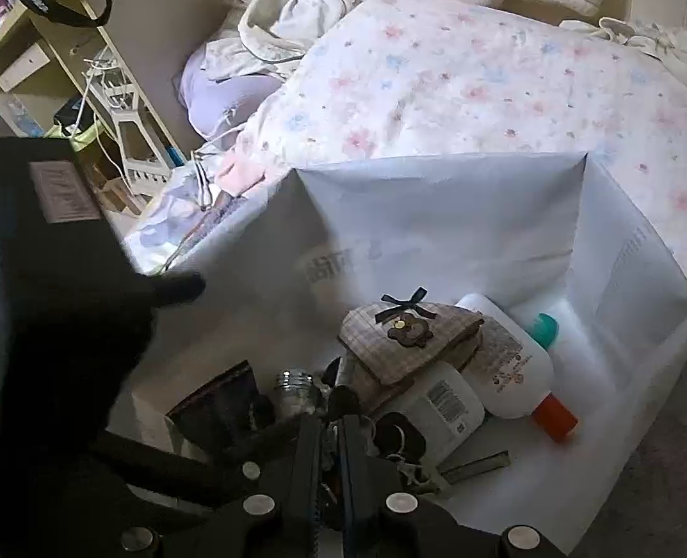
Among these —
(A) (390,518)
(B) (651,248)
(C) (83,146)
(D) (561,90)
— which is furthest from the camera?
(C) (83,146)

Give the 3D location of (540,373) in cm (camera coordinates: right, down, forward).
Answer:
(13.7, 6.2, 24.3)

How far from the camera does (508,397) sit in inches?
9.68

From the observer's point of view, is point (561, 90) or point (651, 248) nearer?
point (651, 248)

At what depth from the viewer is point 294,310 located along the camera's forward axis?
28.6 cm

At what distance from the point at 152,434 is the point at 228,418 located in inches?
2.27

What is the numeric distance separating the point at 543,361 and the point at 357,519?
22.3 centimetres

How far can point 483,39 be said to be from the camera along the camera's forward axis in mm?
379

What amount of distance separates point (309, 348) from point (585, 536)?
0.26 m

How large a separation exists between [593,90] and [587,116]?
0.136 feet

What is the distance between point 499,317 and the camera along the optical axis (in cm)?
27.8

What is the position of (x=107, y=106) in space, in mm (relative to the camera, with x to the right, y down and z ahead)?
(-472, -371, 650)

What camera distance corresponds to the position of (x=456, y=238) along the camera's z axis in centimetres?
25.3

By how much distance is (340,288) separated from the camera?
0.29 m

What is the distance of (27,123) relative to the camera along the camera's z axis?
36.81 inches

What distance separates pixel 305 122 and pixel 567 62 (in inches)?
12.04

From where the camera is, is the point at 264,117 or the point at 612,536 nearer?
the point at 612,536

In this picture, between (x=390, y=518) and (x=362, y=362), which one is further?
(x=362, y=362)

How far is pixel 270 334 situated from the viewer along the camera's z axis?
0.925 ft

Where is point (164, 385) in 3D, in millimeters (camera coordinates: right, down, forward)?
(-127, 73, 252)

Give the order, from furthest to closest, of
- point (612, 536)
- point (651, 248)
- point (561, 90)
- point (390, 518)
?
point (561, 90) → point (612, 536) → point (651, 248) → point (390, 518)

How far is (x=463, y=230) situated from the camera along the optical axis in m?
0.25

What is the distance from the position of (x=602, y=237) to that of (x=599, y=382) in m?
0.12
